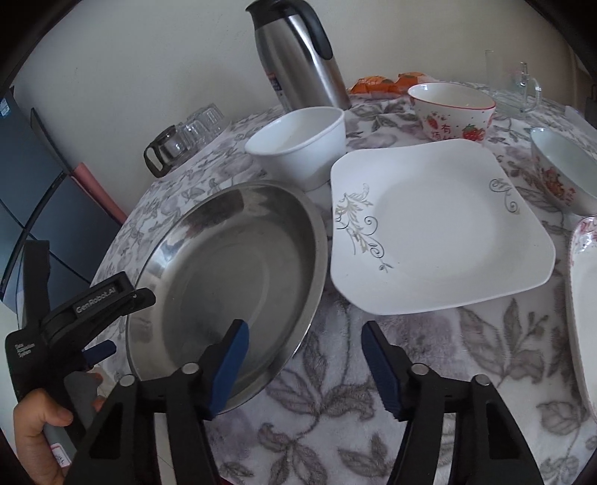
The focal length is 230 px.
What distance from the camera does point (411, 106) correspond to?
0.274 meters

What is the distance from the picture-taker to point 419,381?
6.5 cm

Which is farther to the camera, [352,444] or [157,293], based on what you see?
[157,293]

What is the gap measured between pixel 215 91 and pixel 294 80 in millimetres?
391

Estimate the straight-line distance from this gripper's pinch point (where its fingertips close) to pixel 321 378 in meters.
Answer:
0.039

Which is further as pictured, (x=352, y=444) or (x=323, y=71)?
(x=323, y=71)

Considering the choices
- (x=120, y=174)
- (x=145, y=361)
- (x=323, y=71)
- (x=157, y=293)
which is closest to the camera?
(x=145, y=361)

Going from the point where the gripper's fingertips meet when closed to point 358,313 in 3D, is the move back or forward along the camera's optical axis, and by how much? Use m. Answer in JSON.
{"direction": "forward", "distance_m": 0.020}

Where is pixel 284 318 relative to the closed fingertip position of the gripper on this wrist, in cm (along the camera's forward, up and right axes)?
(3.9, -0.5, -1.4)

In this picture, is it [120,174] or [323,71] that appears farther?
[120,174]

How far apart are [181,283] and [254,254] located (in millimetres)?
101

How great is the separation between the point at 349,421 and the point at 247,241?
188 millimetres

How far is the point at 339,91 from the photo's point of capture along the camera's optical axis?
31.3 centimetres

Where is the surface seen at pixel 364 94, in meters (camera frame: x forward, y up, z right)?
(0.326, 0.310, 0.113)

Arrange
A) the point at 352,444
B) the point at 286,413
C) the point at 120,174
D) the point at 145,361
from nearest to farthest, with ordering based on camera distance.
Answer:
the point at 352,444 < the point at 286,413 < the point at 145,361 < the point at 120,174

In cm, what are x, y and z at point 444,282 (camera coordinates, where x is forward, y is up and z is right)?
(13.0, -1.3, 9.4)

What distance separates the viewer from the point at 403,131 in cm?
24.8

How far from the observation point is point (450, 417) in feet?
0.291

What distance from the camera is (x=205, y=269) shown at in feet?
0.770

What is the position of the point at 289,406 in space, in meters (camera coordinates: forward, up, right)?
(0.129, -0.094, -0.009)

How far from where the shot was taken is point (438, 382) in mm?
62

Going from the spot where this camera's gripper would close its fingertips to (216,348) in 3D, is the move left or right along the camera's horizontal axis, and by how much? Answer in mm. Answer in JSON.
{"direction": "left", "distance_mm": 38}

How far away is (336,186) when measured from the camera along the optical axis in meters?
0.189

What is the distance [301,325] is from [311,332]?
0.114 feet

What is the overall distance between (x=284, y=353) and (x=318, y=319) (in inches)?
1.80

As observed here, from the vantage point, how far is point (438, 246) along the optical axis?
0.147 meters

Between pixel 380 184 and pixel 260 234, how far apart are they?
129 millimetres
